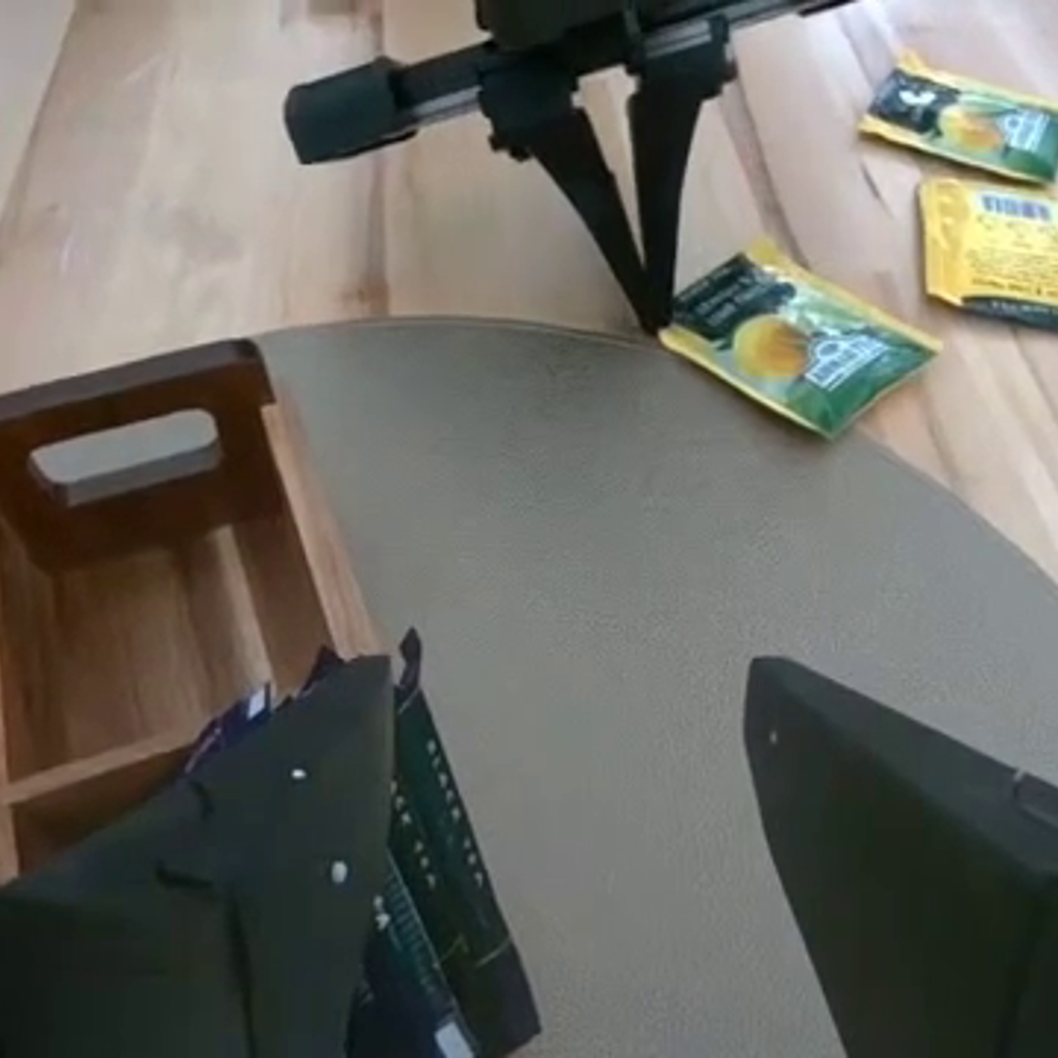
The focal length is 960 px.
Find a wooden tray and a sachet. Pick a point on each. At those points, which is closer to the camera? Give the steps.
Wooden tray: at (121, 574), depth ≈ 24.3 cm
Sachet: at (794, 339), depth ≈ 30.1 cm
Compare the depths: 24.3 < 30.1
Answer: wooden tray
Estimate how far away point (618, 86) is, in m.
0.392
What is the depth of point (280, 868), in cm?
6.4
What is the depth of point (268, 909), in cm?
6.3
